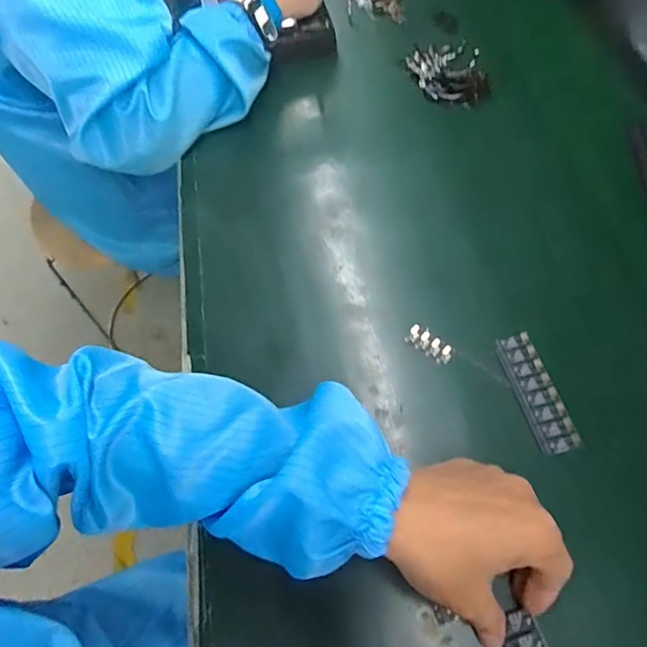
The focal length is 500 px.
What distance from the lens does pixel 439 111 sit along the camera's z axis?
527 millimetres

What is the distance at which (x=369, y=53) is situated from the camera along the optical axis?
583 millimetres

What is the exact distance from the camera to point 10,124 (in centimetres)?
57.4

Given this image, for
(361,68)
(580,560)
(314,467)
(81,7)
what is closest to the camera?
(314,467)

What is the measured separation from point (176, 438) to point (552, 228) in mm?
404

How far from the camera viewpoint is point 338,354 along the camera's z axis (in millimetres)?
395

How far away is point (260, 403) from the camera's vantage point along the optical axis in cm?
28.6

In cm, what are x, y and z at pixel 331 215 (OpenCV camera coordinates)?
(0.8, -10.2, 46.9)

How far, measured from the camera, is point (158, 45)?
46.5 centimetres

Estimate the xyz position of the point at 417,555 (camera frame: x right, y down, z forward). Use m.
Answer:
(0.047, 0.116, 0.249)

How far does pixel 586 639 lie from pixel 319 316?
0.288m

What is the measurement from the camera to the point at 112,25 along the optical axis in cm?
44.2

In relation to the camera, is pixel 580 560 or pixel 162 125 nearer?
pixel 580 560

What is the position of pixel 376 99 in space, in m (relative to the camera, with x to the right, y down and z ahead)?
(0.059, -0.249, 0.552)

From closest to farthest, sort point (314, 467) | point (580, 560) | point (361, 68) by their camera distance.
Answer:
point (314, 467), point (580, 560), point (361, 68)

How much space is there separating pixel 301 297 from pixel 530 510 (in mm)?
242

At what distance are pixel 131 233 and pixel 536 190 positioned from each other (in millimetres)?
578

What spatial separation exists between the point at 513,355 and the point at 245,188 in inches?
11.93

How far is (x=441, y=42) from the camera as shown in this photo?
57.4 centimetres

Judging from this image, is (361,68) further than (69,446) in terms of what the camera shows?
Yes

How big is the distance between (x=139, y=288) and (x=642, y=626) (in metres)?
1.173

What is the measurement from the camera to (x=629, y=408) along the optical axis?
0.414 m

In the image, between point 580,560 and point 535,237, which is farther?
point 535,237
